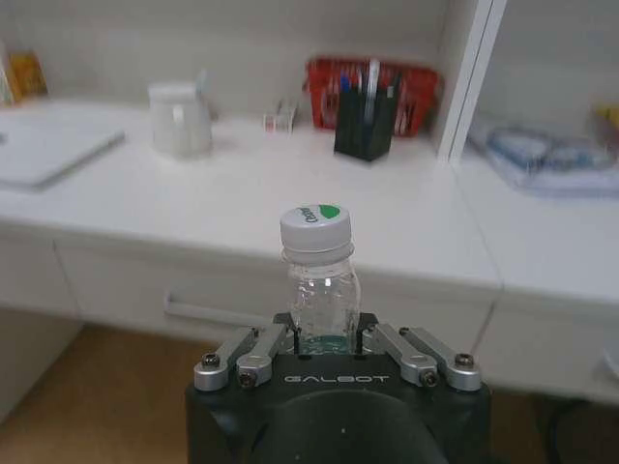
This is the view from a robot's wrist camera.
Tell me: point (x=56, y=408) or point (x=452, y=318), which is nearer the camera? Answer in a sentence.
Point (x=452, y=318) is closer.
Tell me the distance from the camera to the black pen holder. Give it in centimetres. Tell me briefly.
Depth: 58.7 cm.
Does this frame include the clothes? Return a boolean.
false
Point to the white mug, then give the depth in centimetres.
(x=181, y=118), 57.3 cm
